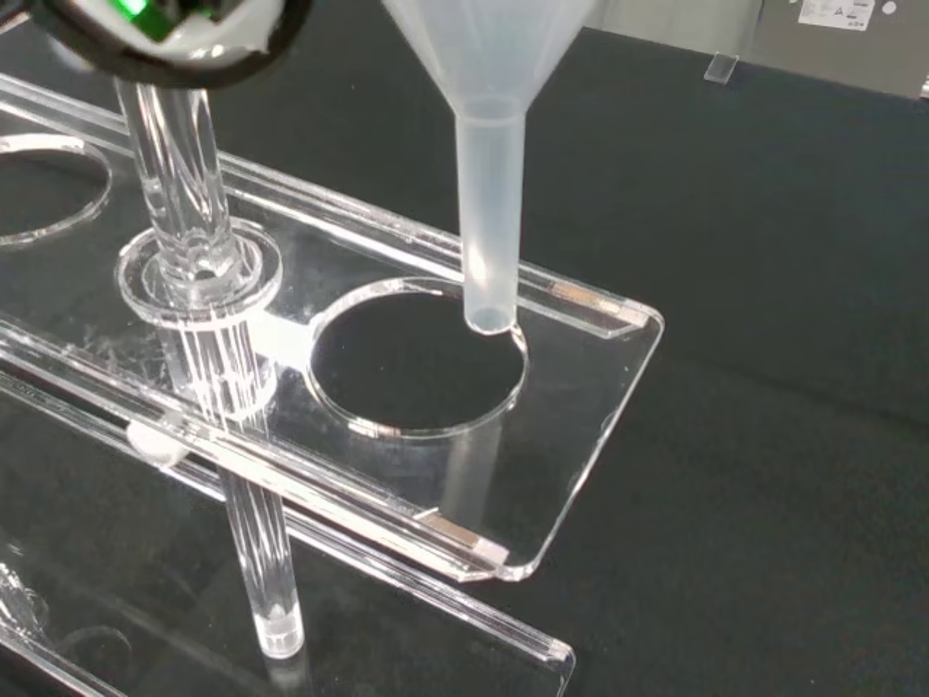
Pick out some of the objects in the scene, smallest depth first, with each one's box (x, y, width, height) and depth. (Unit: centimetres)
clear acrylic rack: [0, 76, 663, 505], 16.5 cm
clear glass tube: [116, 80, 187, 579], 17.9 cm

